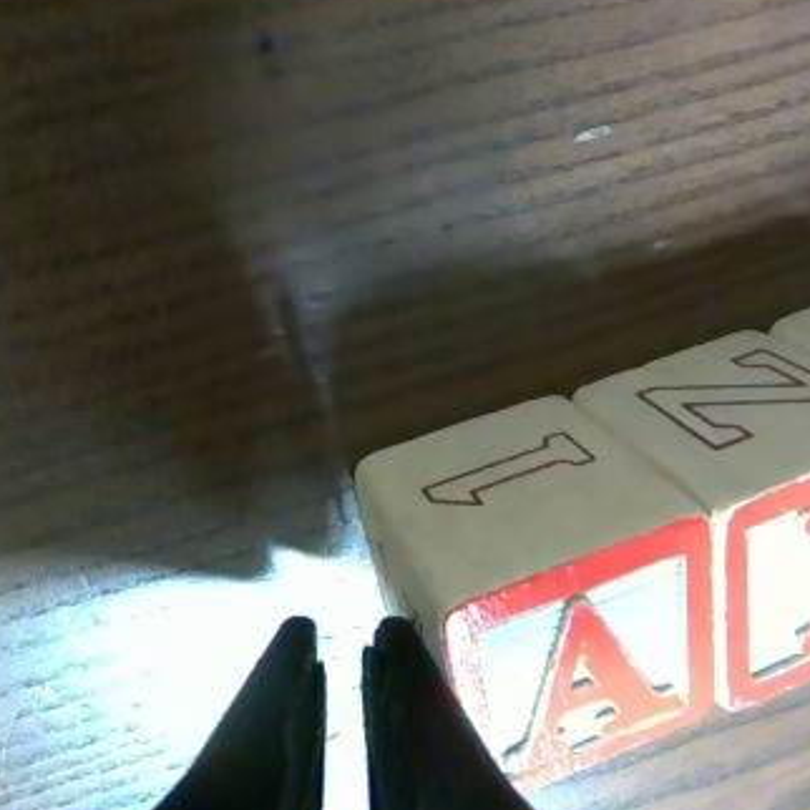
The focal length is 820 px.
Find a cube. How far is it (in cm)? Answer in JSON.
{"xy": [542, 542], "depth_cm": 8.2}
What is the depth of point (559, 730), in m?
0.09
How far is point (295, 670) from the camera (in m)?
0.08
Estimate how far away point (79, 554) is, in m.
0.10
